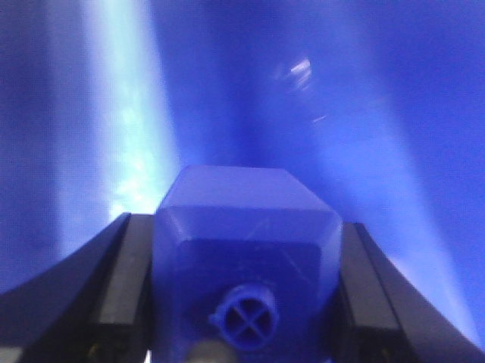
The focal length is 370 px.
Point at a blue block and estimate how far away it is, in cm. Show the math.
Pixel: (246, 242)
Edges: (153, 263), (338, 269)
Size in pixels = sqrt((338 - 153)**2 + (269 - 263)**2) = 185 px
True size ~ 4.1 cm
Depth = focal length * true size / size in pixels = 370 * 4.1 / 185 = 8.2 cm
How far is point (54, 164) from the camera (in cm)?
28.3
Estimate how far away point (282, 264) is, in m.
0.079
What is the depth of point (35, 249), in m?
0.262
